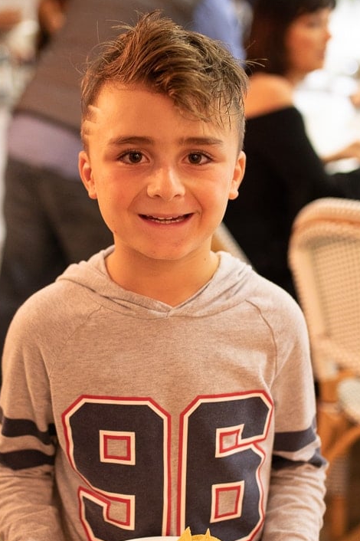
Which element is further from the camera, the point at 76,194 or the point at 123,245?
the point at 76,194

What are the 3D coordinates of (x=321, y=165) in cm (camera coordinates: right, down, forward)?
(36, -27, 213)

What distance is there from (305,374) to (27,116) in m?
1.44

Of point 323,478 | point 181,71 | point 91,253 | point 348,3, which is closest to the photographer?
point 181,71

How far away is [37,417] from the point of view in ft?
3.30

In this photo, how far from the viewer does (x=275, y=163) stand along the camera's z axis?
212cm

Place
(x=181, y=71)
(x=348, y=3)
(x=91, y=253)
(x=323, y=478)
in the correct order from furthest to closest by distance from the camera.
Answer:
(x=348, y=3) → (x=91, y=253) → (x=323, y=478) → (x=181, y=71)

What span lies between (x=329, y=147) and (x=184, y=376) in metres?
3.22

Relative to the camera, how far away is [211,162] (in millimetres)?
896

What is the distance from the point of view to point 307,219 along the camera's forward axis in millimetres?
1673

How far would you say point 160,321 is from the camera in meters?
0.97

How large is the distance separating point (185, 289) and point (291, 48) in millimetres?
1377

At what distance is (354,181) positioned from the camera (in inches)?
88.2

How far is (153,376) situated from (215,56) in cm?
37

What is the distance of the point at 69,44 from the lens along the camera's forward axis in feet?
7.00

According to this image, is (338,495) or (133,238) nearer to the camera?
(133,238)

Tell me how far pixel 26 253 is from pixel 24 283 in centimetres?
10

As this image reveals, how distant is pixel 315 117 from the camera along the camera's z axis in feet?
14.1

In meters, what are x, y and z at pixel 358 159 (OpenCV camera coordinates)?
(0.57, -0.35, 2.62)

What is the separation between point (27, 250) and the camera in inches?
92.2

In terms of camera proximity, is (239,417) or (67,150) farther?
(67,150)

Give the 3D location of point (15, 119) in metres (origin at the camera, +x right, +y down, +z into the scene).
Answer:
(-0.47, -0.43, 2.29)

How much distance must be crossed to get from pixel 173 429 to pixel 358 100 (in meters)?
3.23
